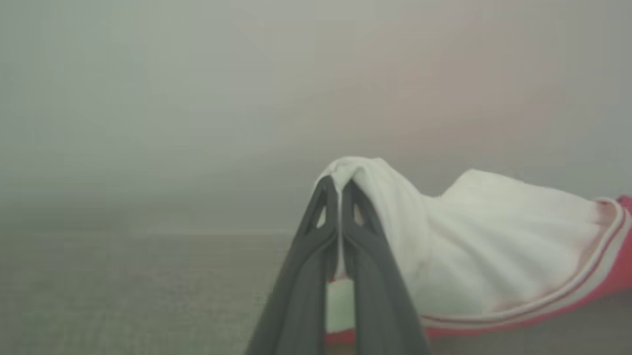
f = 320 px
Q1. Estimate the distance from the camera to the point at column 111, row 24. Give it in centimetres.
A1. 32.8 cm

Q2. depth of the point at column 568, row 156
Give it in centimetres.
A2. 38.8 cm

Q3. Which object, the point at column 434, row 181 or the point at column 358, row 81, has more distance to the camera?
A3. the point at column 434, row 181

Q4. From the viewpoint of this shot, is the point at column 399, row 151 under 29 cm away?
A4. nope

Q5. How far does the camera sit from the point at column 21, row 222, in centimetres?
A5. 38.0 cm

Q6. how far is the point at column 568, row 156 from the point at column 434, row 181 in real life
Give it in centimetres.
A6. 18.4 cm

